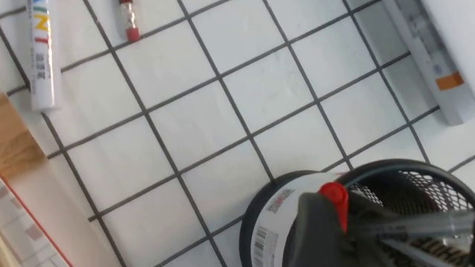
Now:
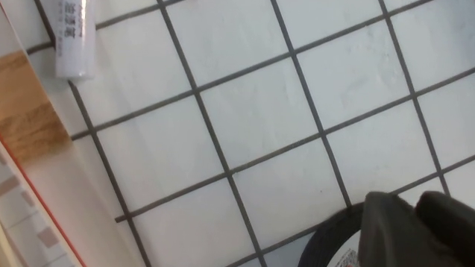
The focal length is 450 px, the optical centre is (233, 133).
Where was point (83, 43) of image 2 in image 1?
[51, 82]
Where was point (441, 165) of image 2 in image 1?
[345, 152]
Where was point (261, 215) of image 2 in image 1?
[207, 205]
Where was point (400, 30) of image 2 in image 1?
[299, 53]
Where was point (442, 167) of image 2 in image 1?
[347, 153]
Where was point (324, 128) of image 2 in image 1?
[251, 132]
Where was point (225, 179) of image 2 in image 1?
[176, 179]
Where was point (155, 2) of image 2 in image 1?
[106, 48]
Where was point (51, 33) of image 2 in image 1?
[25, 78]
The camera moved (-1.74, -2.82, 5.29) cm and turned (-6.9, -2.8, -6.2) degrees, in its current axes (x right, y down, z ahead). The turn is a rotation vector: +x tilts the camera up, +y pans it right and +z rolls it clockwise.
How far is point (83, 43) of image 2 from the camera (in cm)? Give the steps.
In image 1: (51, 82)
Lens distortion: small
With the camera's turn undone = (51, 82) rotated by (6.9, 2.8, 6.2) degrees = (82, 9)
Shift in y = 9 - 43 = -34 px
Pixels from centre = 9 - 133 = -124 px
Depth = (focal length * move down - pixels from centre * move ahead) / shift = (450 * (-2.82) - (-124) * 5.29) / (-34) = (-1269 - (-655.96)) / (-34) = -613.04 / (-34) = 18.0 cm
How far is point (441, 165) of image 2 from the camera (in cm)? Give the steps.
In image 1: (345, 152)
Lens distortion: small
With the camera's turn undone = (345, 152) rotated by (6.9, 2.8, 6.2) degrees = (369, 111)
Shift in x = 369 - 441 = -72 px
Pixels from centre = 369 - 233 = 136 px
Depth = (focal length * move right - pixels from centre * move ahead) / shift = (450 * (-1.74) - 136 * 5.29) / (-72) = (-783 - 719.44) / (-72) = -1502.44 / (-72) = 20.9 cm
